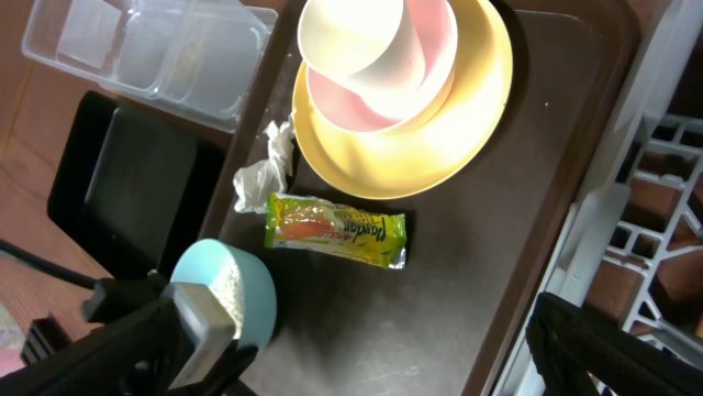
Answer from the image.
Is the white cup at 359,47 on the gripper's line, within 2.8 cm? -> no
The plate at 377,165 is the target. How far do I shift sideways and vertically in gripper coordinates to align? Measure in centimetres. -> To center the plate at 377,165 on the tool axis, the gripper moves 2.3 cm to the right and 2.9 cm down.
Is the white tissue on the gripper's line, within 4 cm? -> no
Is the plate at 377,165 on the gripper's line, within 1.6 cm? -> no
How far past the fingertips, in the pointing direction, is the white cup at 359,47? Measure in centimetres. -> Ignoring sideways offset, the white cup at 359,47 is ahead of the fingertips along the approach axis by 17.4 cm.
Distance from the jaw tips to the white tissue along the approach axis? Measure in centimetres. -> Projected onto the approach axis, the distance from the fingertips to the white tissue comes to 22.9 cm.
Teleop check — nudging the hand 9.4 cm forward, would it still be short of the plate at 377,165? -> yes
